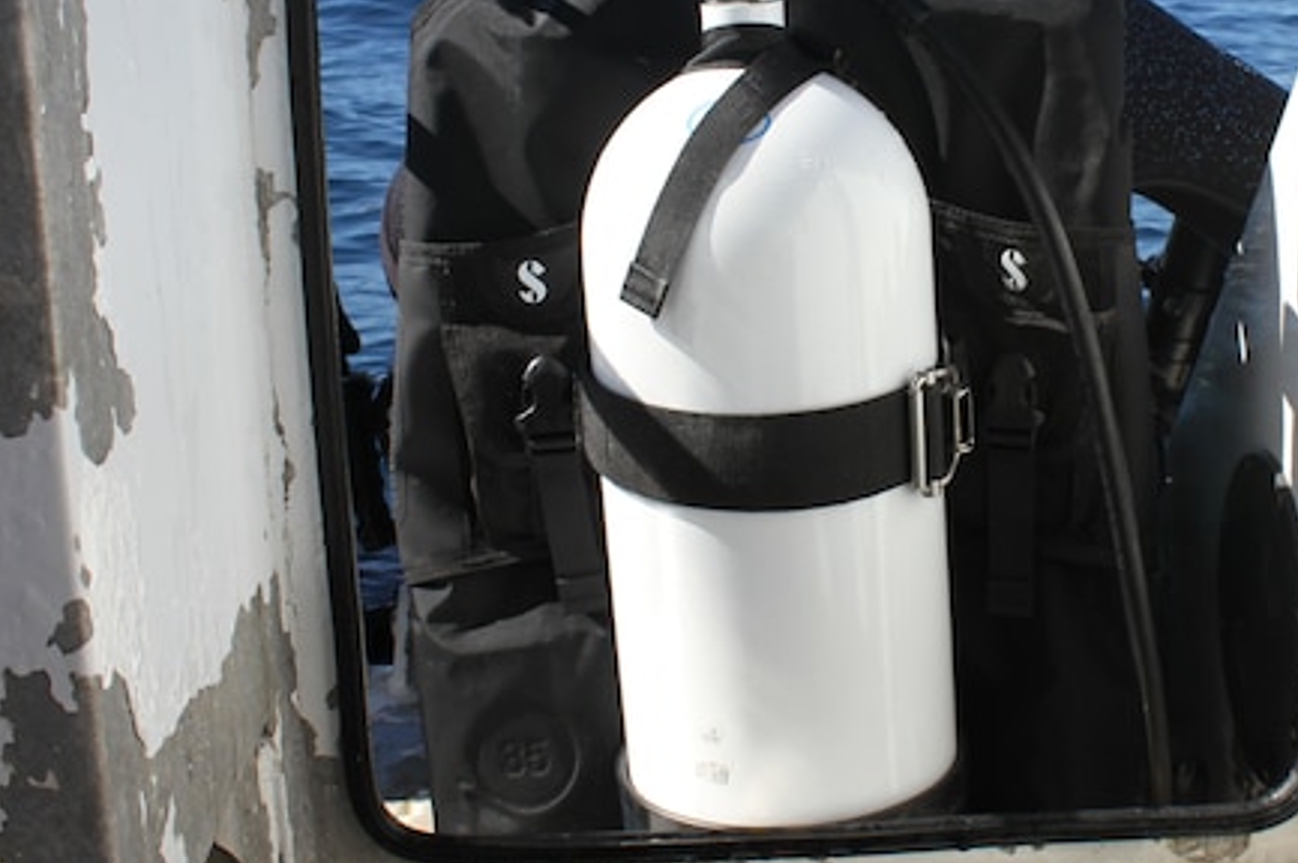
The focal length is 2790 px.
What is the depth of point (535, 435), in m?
1.723
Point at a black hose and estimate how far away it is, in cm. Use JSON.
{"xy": [1083, 358], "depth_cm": 166.5}
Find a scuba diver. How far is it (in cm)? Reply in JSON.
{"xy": [1005, 277], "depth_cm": 170.5}
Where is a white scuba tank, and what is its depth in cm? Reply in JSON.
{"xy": [774, 591], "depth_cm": 153.4}
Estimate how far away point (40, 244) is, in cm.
119.3
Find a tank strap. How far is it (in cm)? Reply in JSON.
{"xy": [780, 447], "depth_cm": 149.7}
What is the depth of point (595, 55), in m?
1.687
